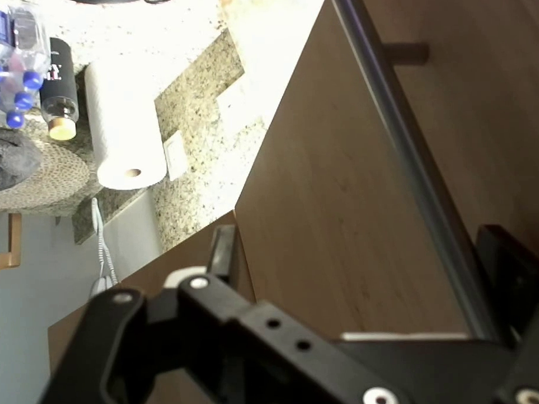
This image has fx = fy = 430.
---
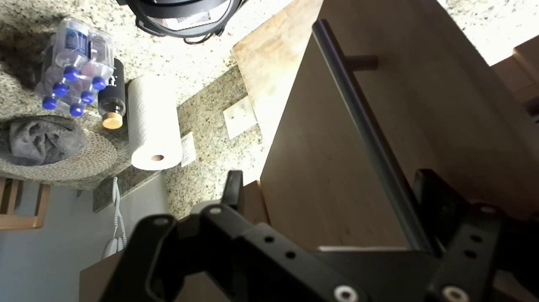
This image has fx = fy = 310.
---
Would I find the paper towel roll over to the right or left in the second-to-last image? left
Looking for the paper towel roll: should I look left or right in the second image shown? left
